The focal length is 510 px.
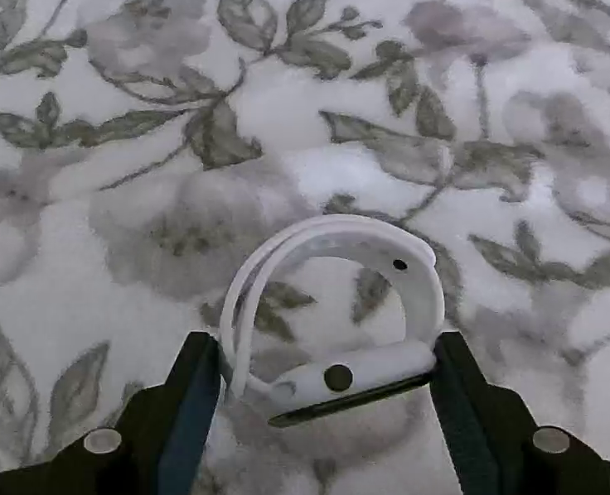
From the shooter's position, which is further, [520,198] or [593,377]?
[520,198]

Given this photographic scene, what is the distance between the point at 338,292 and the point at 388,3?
148 mm

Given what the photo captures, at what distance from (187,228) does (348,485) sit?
104 mm

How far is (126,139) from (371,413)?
13.6 centimetres

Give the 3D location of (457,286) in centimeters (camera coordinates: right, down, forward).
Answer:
(5.6, 1.5, 18.0)

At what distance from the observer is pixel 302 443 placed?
15.7cm

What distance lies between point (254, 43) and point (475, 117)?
0.10 m

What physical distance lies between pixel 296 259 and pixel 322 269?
53mm

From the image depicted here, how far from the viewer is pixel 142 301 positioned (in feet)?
0.55

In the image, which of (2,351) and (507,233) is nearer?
(2,351)

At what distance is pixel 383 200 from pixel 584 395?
11.1cm

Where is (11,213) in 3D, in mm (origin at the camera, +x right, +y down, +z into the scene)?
(-112, -11, 171)

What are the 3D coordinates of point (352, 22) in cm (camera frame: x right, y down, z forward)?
(2.2, -10.5, 22.0)

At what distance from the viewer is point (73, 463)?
7.2 centimetres

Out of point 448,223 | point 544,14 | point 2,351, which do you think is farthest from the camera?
point 544,14

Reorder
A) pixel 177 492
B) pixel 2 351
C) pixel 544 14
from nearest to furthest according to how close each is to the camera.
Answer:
pixel 177 492
pixel 2 351
pixel 544 14

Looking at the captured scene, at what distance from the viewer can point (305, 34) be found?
21.4cm

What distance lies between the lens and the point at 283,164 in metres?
0.19

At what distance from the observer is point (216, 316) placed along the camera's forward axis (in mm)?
169

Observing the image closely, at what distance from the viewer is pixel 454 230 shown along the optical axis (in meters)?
0.19

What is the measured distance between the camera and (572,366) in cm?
17.3

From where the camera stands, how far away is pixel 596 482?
6.3 cm
